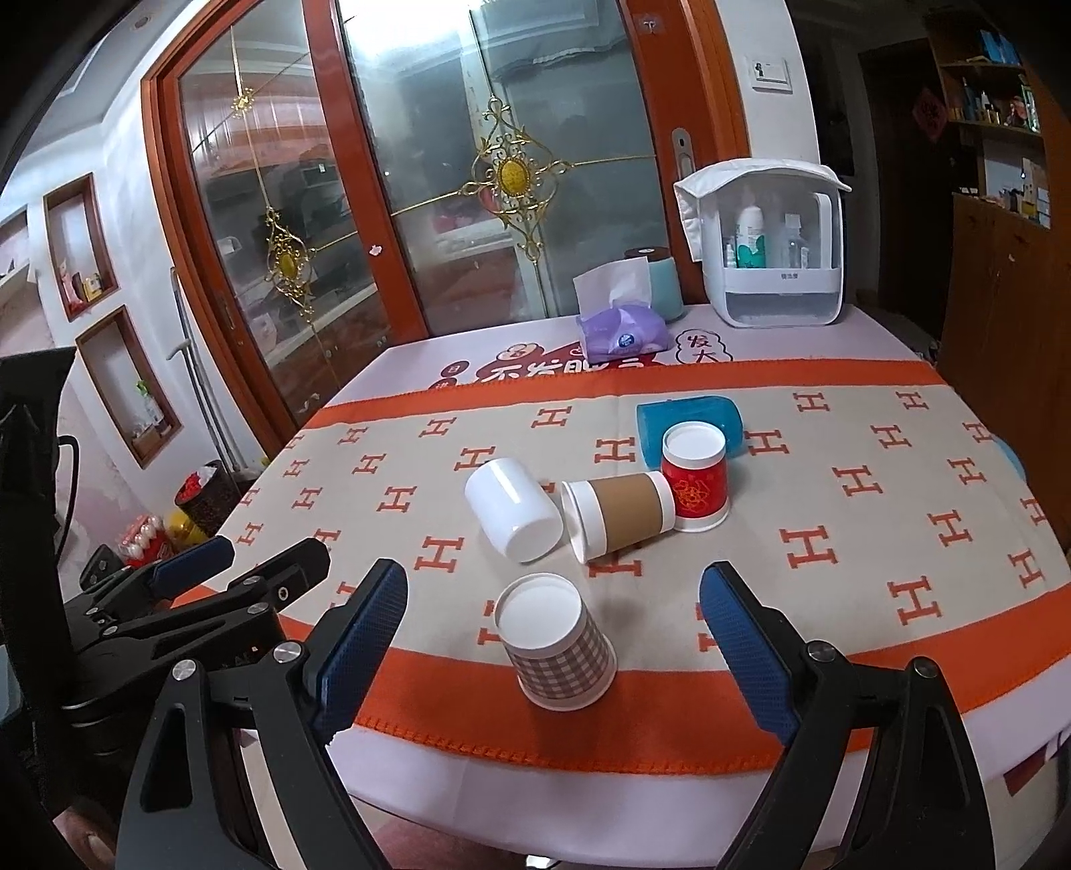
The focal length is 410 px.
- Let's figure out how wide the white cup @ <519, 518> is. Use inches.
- 2.5 in
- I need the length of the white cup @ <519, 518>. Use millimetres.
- 103 mm
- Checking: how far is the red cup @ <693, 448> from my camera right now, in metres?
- 0.321 m
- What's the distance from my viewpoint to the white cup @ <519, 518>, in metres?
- 0.338 m
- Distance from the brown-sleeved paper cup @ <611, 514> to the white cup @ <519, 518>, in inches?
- 3.0 in
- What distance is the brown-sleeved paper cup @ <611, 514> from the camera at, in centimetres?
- 31.6 cm
